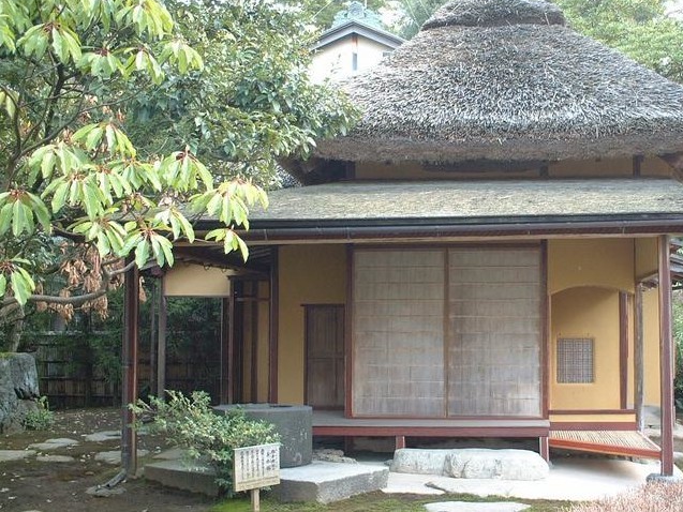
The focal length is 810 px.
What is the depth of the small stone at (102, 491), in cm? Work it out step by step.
Edge pixels: (86, 490), (123, 493)
True span ≈ 37.3 cm
Span in the image = √((123 - 86)² + (493 - 490)²) = 37 px
Distance = focal length · true span / span in the image = 810 · 37.3 / 37 = 816.6 cm
